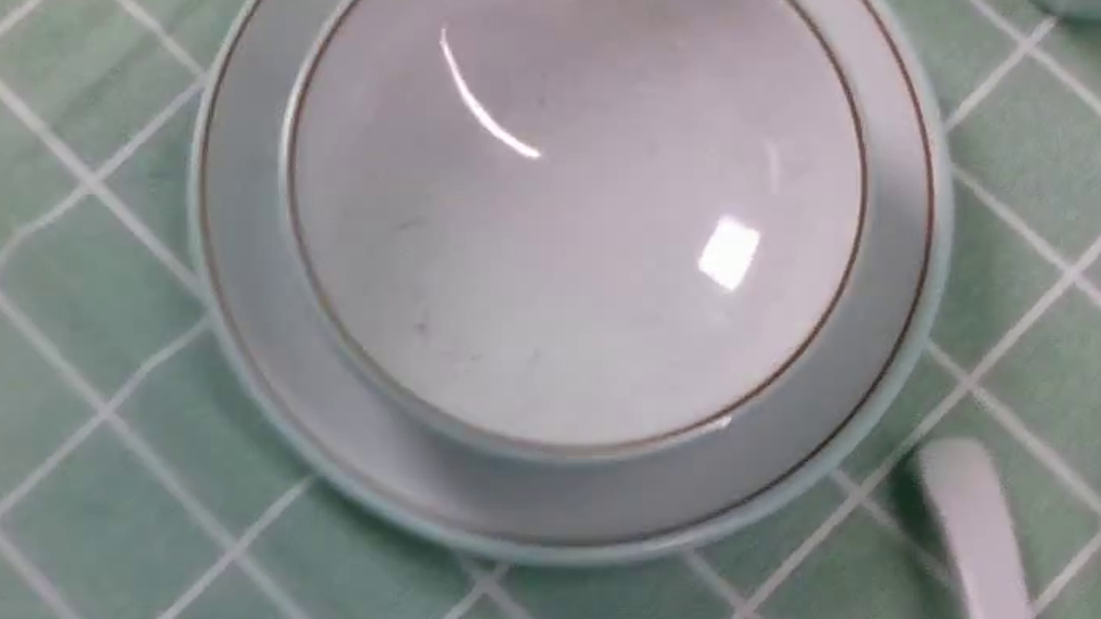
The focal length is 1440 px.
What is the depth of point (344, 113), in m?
0.33
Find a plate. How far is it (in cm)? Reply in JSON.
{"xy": [775, 368], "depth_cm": 31.9}
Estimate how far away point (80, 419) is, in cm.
35.8
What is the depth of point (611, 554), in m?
0.33
